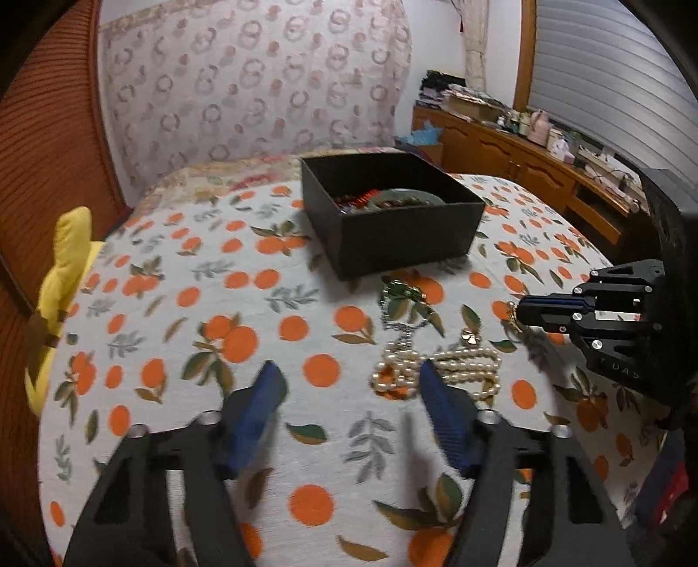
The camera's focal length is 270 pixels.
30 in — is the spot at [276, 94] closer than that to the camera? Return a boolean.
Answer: False
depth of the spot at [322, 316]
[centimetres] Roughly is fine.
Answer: 18
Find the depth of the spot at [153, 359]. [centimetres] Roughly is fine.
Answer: 14
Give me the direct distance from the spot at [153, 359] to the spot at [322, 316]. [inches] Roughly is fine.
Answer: 5
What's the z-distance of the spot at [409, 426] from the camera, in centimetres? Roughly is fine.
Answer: 13
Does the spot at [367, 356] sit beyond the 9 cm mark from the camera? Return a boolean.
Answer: True
